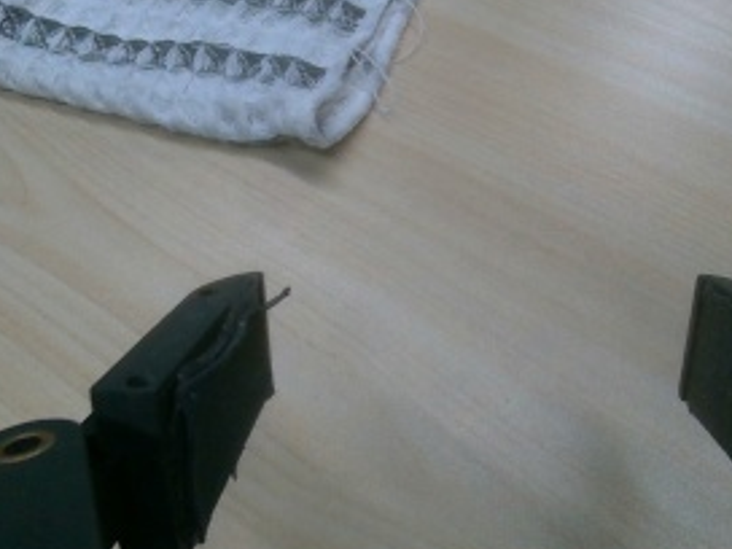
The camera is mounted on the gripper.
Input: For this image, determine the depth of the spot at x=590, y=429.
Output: About 4.8 in.
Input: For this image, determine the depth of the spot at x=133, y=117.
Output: About 7.0 in.
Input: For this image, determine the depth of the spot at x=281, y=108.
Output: About 6.3 in.
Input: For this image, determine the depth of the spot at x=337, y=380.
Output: About 5.3 in.
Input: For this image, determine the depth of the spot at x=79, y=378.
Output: About 5.6 in.
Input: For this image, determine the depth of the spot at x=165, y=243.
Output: About 6.2 in.
